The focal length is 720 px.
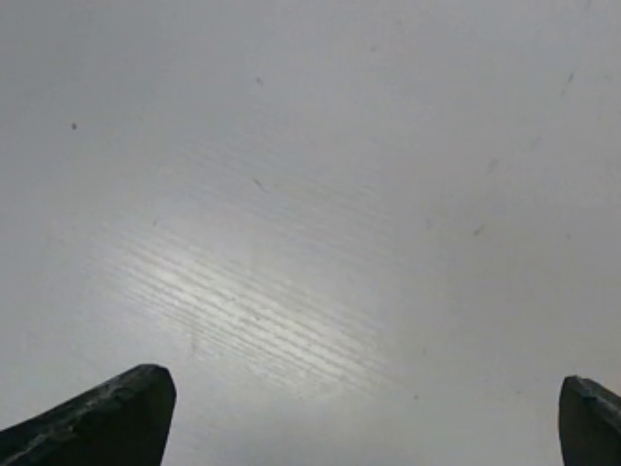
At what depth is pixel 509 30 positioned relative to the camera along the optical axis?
402 mm

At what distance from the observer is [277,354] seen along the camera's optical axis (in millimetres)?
357

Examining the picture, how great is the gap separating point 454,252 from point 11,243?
0.221 metres

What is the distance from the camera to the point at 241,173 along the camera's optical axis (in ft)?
1.246

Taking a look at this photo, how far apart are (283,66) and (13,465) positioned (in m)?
0.322

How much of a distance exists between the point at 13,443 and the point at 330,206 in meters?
0.281

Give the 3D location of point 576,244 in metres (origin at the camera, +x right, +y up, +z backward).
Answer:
(0.143, -0.006, -0.373)

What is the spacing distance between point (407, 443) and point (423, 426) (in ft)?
0.038

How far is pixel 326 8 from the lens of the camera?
40.3cm

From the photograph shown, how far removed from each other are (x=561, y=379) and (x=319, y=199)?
15.7 cm

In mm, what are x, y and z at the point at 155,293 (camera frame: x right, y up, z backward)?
(-76, -31, -364)

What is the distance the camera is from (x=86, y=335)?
35.9cm

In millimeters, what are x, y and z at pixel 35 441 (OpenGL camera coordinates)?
(-39, -30, -104)

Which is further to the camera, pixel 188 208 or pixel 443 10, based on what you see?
pixel 443 10

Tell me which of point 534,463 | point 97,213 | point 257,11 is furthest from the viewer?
point 257,11

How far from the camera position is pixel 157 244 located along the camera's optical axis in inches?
14.57

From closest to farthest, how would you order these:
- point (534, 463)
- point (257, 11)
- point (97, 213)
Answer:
1. point (534, 463)
2. point (97, 213)
3. point (257, 11)

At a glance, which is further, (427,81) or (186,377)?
(427,81)

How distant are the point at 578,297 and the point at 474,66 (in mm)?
139

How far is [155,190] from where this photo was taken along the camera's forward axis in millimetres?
377

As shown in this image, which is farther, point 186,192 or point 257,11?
point 257,11

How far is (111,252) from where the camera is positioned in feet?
1.211

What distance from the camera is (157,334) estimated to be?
35.9cm
